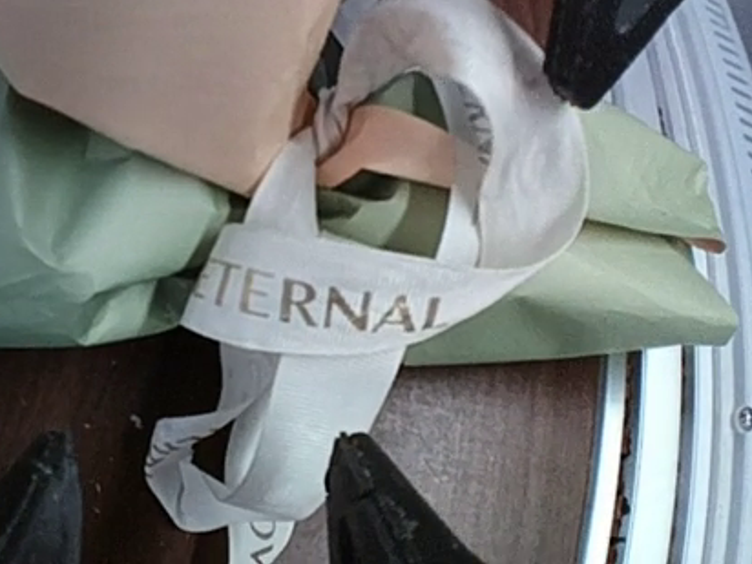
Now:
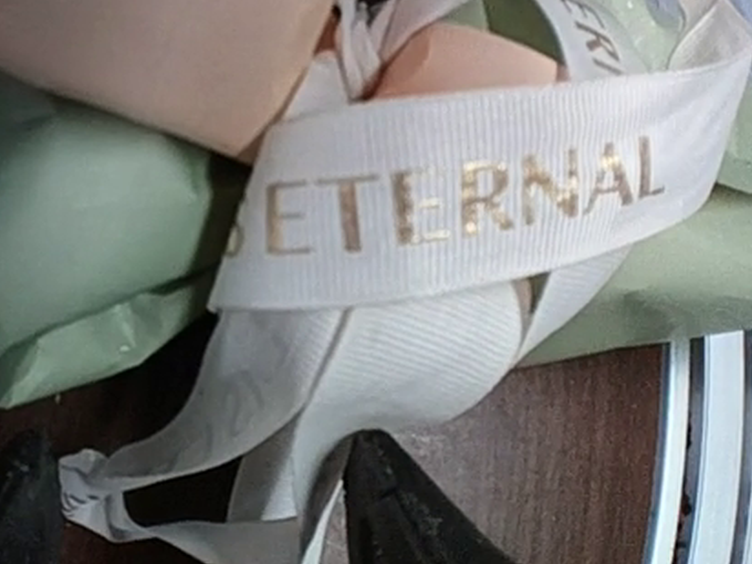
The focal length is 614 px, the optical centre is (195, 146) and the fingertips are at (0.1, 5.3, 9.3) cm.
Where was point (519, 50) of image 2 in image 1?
[427, 129]
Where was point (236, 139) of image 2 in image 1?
[240, 184]
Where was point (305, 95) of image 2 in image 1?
[279, 165]
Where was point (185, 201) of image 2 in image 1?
[210, 214]
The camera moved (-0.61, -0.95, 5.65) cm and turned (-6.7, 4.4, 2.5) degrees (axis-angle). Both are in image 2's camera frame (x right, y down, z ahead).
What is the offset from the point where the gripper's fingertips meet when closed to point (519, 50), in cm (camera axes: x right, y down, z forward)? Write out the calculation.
Match in image 1: (427, 129)
Lens distortion: too large to triangulate
Depth: about 8.3 cm
Right of the camera: about 4.9 cm
Down from the camera: about -1.5 cm
From the fingertips = (right, down, depth) - fingertips = (4.9, -1.5, 8.3) - (0.1, 5.3, 9.3) = (4.8, -6.8, -1.0) cm
Is that point where the fingertips would close? no
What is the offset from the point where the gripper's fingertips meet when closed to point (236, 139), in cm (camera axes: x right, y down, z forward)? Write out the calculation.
Match in image 1: (240, 184)
Lens distortion: small
Without the rotation = (240, 184) rotated by (6.7, -4.4, -2.5) degrees = (193, 111)
Parallax in x = 193 - 236 = -43 px
Pixels from centre = 193 - 195 = -2 px
Depth = (focal length * move right - pixels from centre * move ahead) / parallax = (614 * (-0.61) - (-2) * 5.65) / (-43) = (-374.54 - (-11.3)) / (-43) = -363.24 / (-43) = 8.4 cm
Right of the camera = (x - centre x) * depth / focal length = (236 - 195) * 8.4 / 614 = 0.6 cm
Down from the camera = (y - centre y) * depth / focal length = (139 - 146) * 8.4 / 614 = -0.1 cm
From the fingertips = (right, down, depth) - fingertips = (0.6, -0.1, 8.4) - (0.1, 5.3, 9.3) = (0.5, -5.4, -0.9) cm
Is that point where the fingertips would close? no
